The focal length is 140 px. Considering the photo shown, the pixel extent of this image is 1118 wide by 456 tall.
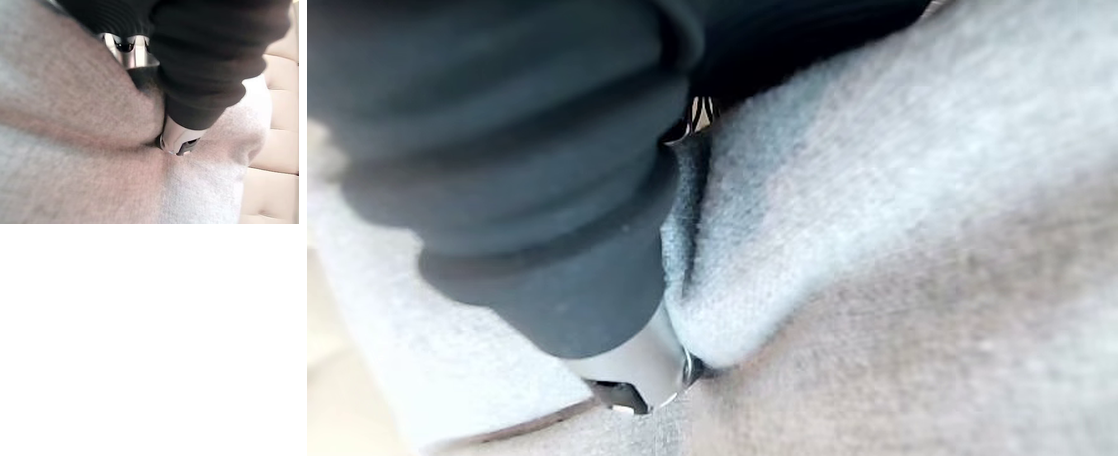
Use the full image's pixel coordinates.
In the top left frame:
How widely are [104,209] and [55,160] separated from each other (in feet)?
0.119

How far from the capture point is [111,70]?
0.062m

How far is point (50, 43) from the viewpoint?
0.051 m

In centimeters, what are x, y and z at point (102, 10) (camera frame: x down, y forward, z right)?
(-4.5, 6.1, -2.2)

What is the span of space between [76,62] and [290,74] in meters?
1.182

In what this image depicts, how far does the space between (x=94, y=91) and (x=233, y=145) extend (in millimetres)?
110

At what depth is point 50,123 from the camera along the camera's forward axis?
6.0 centimetres

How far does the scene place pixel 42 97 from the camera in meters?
0.055

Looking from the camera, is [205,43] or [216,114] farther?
[216,114]

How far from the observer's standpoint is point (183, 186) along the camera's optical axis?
0.107 metres

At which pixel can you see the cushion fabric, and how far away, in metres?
(69, 178), 0.064 metres

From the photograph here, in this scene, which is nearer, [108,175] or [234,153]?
[108,175]

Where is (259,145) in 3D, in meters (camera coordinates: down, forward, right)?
(0.026, 0.118, 0.088)

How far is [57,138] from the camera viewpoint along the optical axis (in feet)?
0.205

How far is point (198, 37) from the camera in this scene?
50 mm

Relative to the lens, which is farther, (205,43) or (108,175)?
(108,175)

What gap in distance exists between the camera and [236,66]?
53mm

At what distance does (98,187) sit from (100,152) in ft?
0.057
